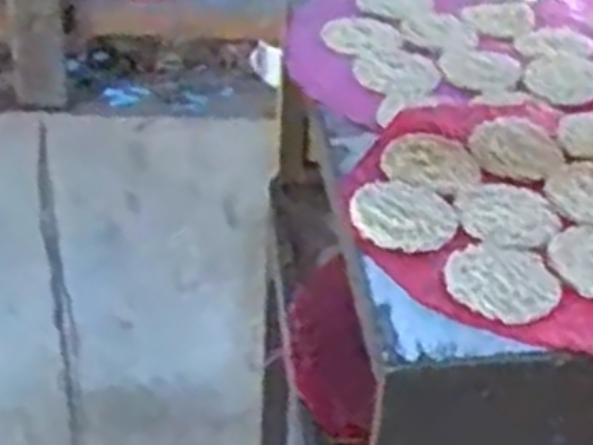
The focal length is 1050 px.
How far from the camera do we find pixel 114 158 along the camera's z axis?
1.325 meters

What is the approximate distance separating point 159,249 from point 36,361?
31.1 cm

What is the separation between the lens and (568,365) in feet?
2.251

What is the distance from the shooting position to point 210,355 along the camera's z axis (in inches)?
62.66

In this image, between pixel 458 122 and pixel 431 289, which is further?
pixel 458 122

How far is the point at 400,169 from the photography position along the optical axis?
0.836 m

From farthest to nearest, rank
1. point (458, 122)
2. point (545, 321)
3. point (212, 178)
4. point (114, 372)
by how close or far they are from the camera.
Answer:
point (114, 372) → point (212, 178) → point (458, 122) → point (545, 321)

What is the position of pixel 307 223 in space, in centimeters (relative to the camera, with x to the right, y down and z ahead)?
(1.3, 0.1, 120.3)

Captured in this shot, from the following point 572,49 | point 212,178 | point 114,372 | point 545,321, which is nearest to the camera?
point 545,321

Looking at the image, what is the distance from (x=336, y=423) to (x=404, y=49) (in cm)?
37.4

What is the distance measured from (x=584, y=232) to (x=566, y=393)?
0.465ft

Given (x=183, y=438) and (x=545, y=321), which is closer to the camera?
(x=545, y=321)

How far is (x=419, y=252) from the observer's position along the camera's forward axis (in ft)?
2.499

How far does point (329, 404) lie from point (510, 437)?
32.2 centimetres

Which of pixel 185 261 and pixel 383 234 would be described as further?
pixel 185 261

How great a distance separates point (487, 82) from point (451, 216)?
21.8cm

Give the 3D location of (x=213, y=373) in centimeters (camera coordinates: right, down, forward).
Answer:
(-12.4, 22.8, 161.5)

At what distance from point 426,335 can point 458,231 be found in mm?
121

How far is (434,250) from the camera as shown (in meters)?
0.765

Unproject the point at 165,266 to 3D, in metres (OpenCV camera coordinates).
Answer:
(-0.179, 0.059, 1.457)

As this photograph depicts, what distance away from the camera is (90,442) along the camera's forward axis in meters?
1.666

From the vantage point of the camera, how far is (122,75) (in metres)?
1.345

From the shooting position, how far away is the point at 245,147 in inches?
54.95
